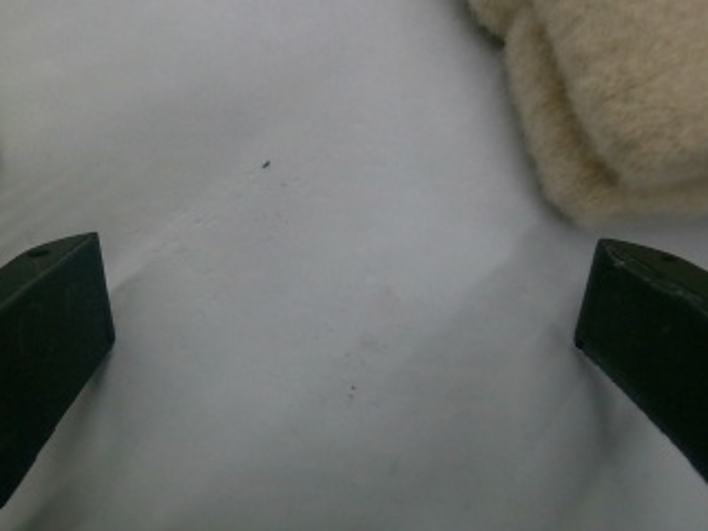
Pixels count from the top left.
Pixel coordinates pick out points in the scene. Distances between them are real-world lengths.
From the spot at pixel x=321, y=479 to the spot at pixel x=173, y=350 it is 3.8 cm.
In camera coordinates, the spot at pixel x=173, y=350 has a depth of 9.3 cm.
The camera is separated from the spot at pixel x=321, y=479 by 8.8 cm.
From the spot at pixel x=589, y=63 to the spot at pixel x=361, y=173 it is 5.0 cm.
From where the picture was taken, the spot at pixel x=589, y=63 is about 9.7 cm away.
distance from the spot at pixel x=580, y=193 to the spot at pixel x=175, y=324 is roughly 8.9 cm
